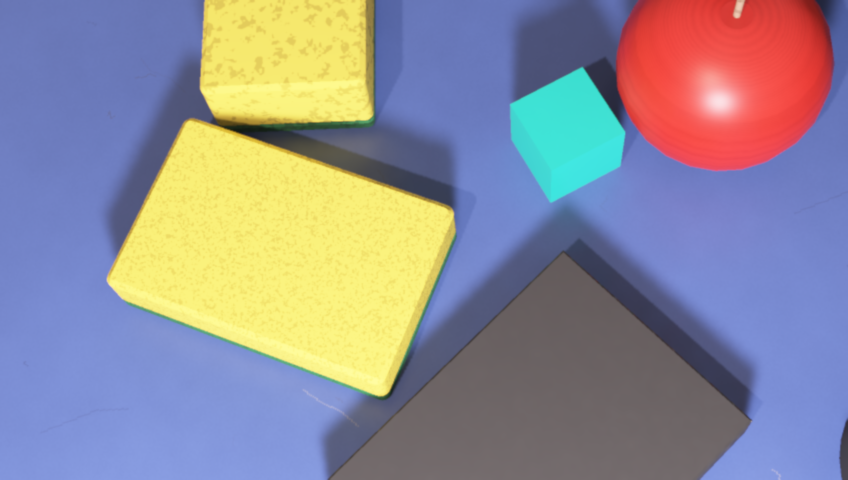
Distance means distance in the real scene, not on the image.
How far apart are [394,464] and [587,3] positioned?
0.205m

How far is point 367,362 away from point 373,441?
0.027 metres

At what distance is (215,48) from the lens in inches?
20.14

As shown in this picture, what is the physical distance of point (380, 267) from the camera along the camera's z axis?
0.488 meters

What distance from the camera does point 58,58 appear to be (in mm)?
558

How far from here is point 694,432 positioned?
0.465 metres

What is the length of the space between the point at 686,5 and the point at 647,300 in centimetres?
10.9

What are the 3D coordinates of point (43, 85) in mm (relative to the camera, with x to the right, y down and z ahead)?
(-155, -63, 554)

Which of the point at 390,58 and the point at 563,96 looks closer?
the point at 563,96

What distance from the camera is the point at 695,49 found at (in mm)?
463

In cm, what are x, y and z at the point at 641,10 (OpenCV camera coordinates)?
(7.7, -8.1, 48.3)

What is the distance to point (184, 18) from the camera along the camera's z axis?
0.561 meters

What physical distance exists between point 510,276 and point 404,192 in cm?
5.2

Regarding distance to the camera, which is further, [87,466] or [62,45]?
[62,45]

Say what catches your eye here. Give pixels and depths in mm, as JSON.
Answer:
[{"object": "sponge", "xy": [286, 257], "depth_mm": 492}]

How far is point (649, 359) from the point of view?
1.558ft

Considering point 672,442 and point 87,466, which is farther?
point 87,466

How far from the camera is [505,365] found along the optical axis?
47.8 cm
